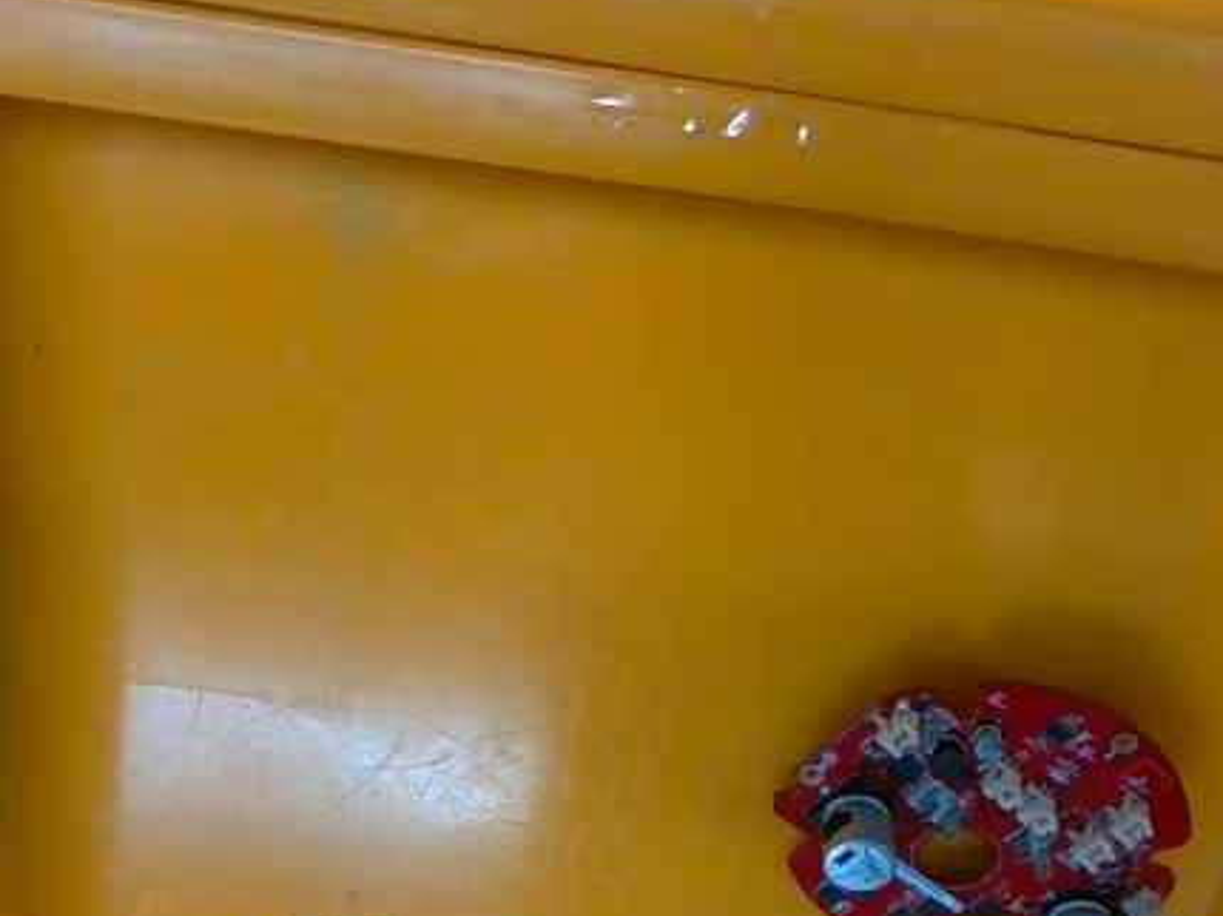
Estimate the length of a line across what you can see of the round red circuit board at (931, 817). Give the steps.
Physical span ≈ 9.2 cm
Endpoints: (783, 817), (1190, 817)
Span in pixels = 1190 − 783 = 407 px
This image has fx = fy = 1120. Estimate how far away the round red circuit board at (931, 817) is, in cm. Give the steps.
Distance from the camera = focal length × physical span / span in pixels = 1120 × 9.2 / 407 = 25.3 cm
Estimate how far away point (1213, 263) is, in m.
0.159
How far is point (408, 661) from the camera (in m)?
0.258
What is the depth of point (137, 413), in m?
0.238
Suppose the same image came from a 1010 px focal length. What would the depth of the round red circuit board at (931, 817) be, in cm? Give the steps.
Distance from the camera = focal length × physical span / span in pixels = 1010 × 9.2 / 407 = 22.8 cm
